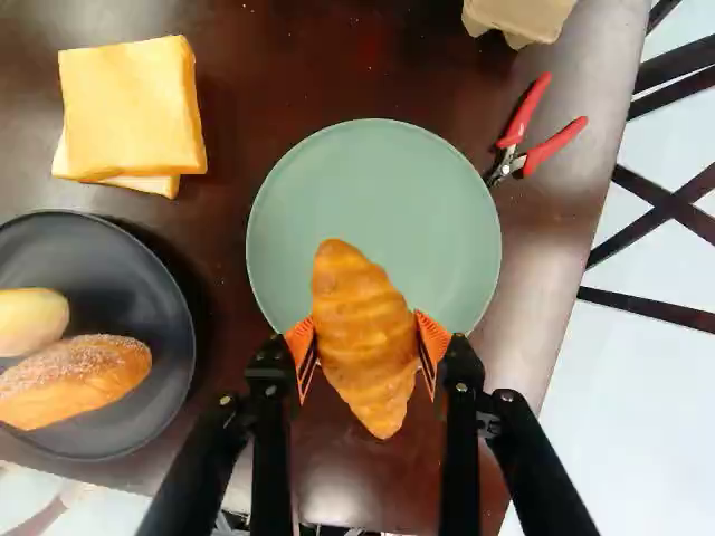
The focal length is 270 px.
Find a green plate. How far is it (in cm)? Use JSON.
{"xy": [378, 184], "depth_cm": 27.4}
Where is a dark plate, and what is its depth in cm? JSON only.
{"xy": [120, 290], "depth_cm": 27.2}
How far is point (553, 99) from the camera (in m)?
0.282
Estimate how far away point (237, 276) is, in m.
0.282
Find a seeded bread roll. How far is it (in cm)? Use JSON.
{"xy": [83, 373], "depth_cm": 21.9}
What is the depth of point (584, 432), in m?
1.175
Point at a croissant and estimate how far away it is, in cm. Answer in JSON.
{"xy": [365, 328], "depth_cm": 14.8}
